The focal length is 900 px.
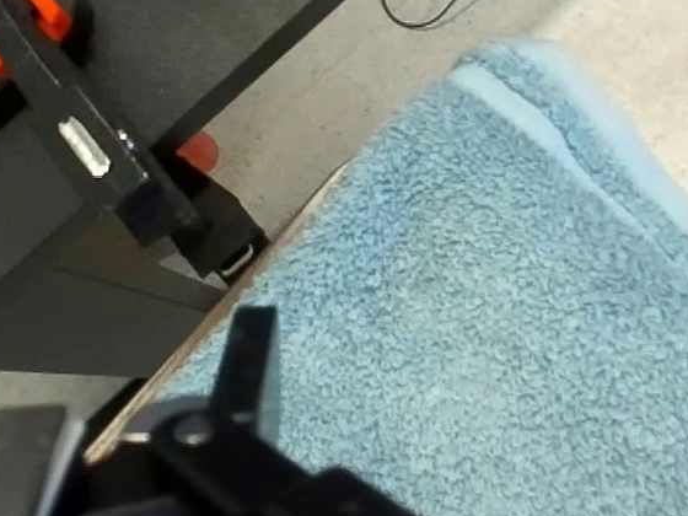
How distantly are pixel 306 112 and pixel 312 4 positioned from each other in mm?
745

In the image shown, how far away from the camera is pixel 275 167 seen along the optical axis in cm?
100.9

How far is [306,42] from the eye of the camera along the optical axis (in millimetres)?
1023

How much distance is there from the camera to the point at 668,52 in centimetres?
94.6

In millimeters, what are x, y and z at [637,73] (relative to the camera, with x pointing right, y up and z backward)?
(314, 198, -949)

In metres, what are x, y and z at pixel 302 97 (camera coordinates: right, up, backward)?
(-0.046, 0.181, -1.015)

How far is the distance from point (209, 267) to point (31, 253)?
58 mm

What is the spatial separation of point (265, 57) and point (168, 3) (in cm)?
3.4

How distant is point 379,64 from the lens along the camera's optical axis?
100.4 cm

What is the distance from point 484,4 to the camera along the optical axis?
991 millimetres

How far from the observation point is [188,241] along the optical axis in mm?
303

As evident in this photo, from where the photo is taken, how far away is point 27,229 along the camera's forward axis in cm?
27.6

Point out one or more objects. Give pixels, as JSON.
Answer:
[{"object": "towel", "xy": [499, 262]}]

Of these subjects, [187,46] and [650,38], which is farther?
[650,38]

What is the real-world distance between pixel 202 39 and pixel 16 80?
55 mm

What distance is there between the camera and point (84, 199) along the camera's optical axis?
275mm
